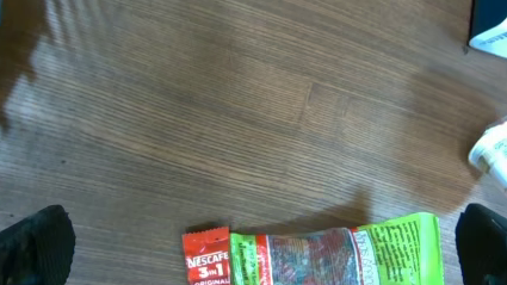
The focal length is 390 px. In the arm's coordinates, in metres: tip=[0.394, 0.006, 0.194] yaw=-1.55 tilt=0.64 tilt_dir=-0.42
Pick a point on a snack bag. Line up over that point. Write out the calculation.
Snack bag: at (370, 262)
Going straight down, the gripper lands at: (183, 164)
Gap right in the picture ≈ 0.135 m
Gap up in the picture ≈ -0.072 m
Picture right, in the arm's axes = (cos(yaw), sin(yaw)) = (cos(-1.55), sin(-1.55)) = (0.021, -1.000)
Picture up, in the arm's axes = (-sin(yaw), cos(yaw)) = (1.000, 0.021)
Move = gap right · picture right + gap up · picture up = 0.135 · (0.021, -1.000) + (-0.072) · (1.000, 0.021) = (-0.069, -0.137) m
Target = tip + move = (0.394, 0.006) + (-0.069, -0.137) = (0.325, -0.131) m
Distance to move = √((-0.069)² + (-0.137)²) = 0.153 m
Lined up before moving (within 0.02 m)? 0.153 ≥ 0.02, so no
